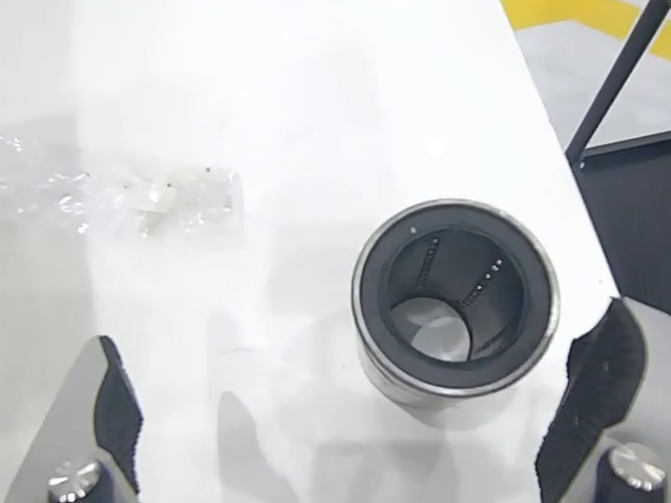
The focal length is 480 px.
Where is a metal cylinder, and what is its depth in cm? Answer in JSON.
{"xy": [453, 289], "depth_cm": 17.1}
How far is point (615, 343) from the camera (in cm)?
9.2
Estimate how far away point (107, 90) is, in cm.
21.8
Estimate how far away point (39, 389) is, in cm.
19.0
